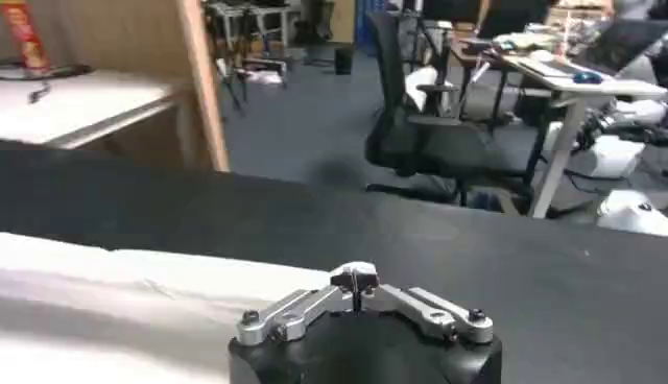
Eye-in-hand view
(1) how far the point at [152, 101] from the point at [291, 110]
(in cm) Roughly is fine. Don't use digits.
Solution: two hundred seventy-one centimetres
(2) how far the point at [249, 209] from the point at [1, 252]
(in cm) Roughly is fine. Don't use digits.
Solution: twenty-six centimetres
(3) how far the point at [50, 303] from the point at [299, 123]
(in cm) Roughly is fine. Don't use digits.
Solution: three hundred six centimetres
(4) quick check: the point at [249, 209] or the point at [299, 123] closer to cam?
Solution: the point at [249, 209]
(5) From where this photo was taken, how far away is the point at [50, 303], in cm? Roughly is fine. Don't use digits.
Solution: thirty-one centimetres
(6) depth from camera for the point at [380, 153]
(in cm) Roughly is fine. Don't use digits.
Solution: one hundred fifty-one centimetres
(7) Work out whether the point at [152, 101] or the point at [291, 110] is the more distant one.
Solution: the point at [291, 110]
